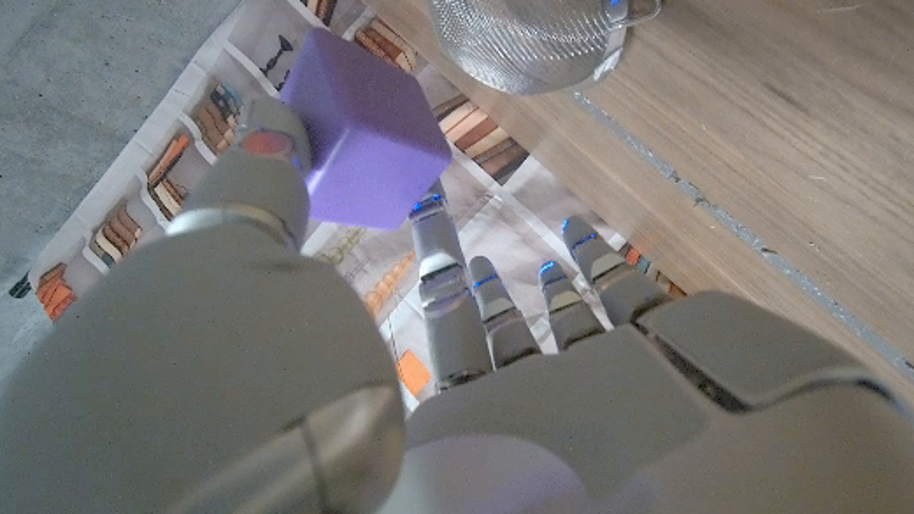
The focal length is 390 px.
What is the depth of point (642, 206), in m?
0.412
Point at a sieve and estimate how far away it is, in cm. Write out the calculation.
Position in the image: (521, 9)
Edges: (432, 17), (653, 17)
Apparent size = 653 - 432 = 221 px
True size: about 11.9 cm
Depth = focal length * true size / apparent size = 390 * 11.9 / 221 = 21.0 cm
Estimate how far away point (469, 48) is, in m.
0.217
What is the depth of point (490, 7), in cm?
20.4
